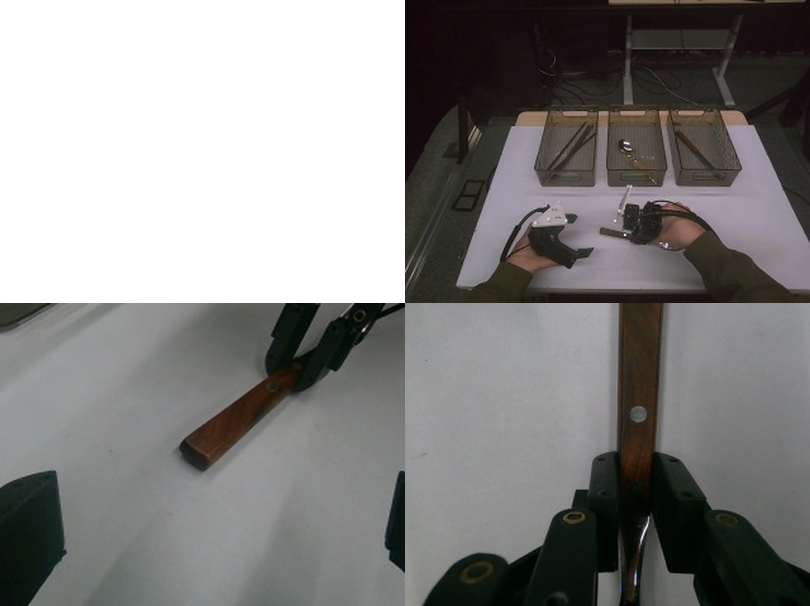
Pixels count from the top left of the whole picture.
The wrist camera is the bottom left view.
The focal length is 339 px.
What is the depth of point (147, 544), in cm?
12.6
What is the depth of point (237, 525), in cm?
13.6
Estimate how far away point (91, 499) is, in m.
0.134
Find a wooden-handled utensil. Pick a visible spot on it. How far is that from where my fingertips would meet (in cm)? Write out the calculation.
Where the fingertips would meet: pixel (222, 482), depth ~ 11.4 cm
Wooden-handled utensil: pixel (237, 416), depth ~ 16.1 cm
Forward = object depth - fingertip depth = 16.1 - 11.4 = 4.7 cm
Right of the fingertips ~ 1.1 cm
Down from the fingertips ~ -2.8 cm
Distance = sqrt(forward**2 + right**2 + down**2) = sqrt(4.7**2 + 1.1**2 + (-2.8)**2) = 5.6 cm
